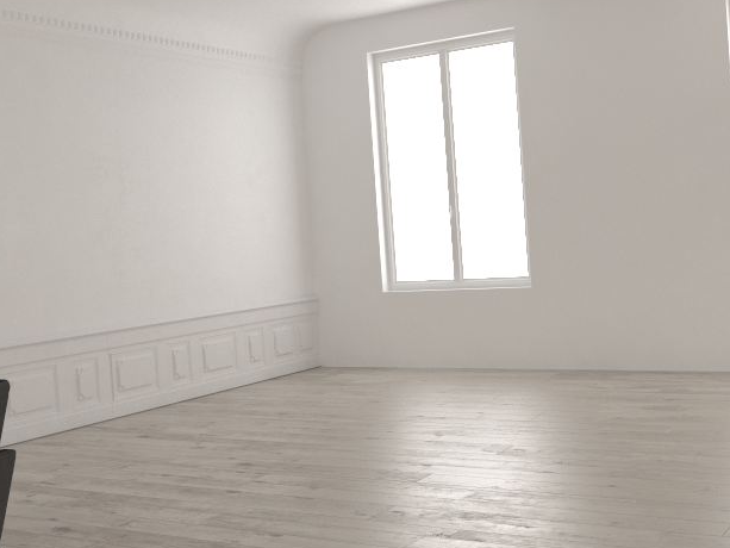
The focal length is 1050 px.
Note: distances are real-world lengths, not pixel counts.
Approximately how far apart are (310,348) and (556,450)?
17.7 feet

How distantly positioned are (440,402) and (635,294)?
2.38 meters

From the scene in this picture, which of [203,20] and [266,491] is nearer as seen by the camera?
[266,491]

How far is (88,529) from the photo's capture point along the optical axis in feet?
18.5

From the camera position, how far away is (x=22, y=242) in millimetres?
8483

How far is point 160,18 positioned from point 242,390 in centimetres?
370

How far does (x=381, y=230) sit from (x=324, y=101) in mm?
1603

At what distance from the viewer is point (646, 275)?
32.8ft

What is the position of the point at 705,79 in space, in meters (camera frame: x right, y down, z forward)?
(3.11, -1.78, 9.60)

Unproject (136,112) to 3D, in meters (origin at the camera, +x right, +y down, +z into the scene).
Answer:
(-2.11, -1.49, 9.64)

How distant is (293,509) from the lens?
578cm

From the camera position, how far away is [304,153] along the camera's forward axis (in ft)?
39.1

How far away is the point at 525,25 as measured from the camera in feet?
34.3

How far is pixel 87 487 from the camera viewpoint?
261 inches

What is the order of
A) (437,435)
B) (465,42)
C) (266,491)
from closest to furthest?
(266,491) → (437,435) → (465,42)

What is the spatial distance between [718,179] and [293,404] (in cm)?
435

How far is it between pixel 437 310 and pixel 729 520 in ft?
20.6

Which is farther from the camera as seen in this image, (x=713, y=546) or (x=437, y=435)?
(x=437, y=435)

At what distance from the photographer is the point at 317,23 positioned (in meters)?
11.5

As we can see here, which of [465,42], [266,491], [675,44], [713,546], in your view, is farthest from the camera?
[465,42]

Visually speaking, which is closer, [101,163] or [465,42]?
[101,163]

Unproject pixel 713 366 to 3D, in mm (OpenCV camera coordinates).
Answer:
(3203, 844, 9741)

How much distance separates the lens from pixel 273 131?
11437 mm
